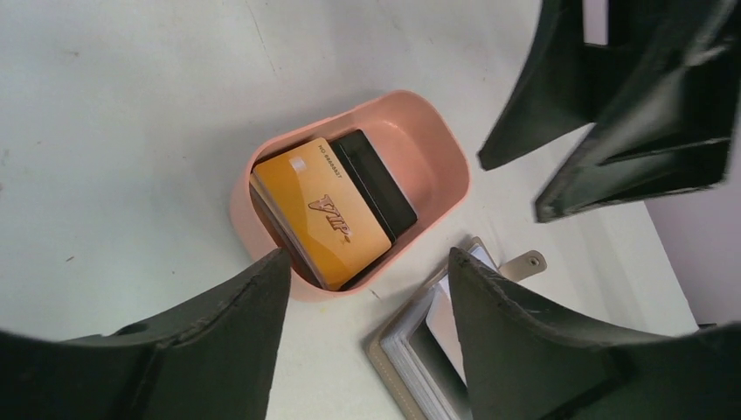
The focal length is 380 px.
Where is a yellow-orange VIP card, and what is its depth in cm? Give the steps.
Pixel: (307, 185)
Opposite edges: (284, 152), (360, 270)
Size in pixels = √((360 - 284)² + (270 - 152)²) = 140 px
True size ≈ 8.5 cm
Depth = focal length · true size / size in pixels = 380 · 8.5 / 140 = 23.1 cm
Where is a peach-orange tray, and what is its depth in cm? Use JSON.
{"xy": [399, 122], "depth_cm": 33.1}
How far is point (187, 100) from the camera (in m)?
0.239
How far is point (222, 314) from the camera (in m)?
0.083
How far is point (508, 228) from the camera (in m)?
0.389
